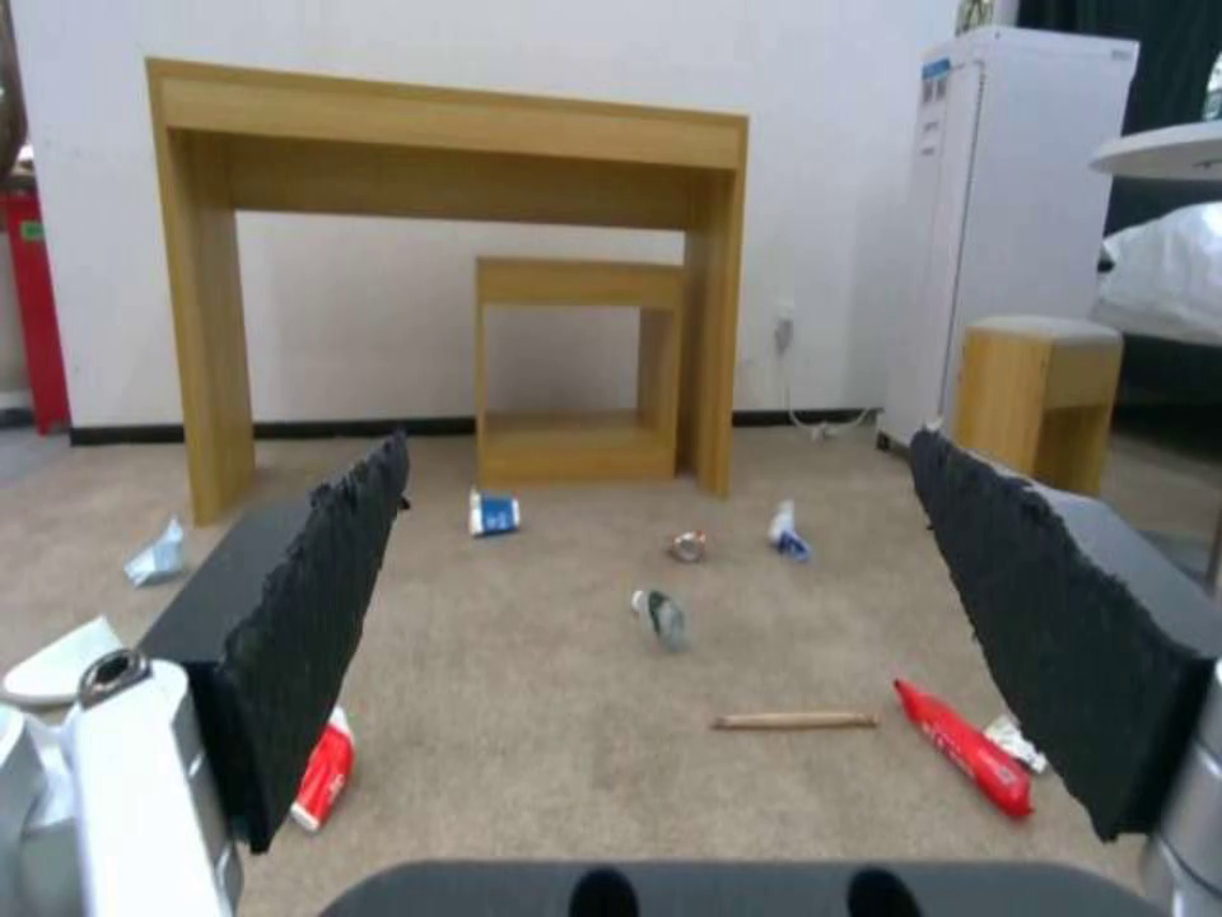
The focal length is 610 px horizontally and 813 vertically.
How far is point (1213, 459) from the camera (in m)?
2.294
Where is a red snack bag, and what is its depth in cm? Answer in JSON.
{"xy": [1003, 781], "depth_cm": 78.2}
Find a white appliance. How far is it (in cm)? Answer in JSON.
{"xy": [1007, 199], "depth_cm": 181.8}
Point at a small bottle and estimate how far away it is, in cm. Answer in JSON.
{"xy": [656, 609], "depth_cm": 107.4}
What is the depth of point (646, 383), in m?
2.045
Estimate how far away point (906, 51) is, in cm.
227.1
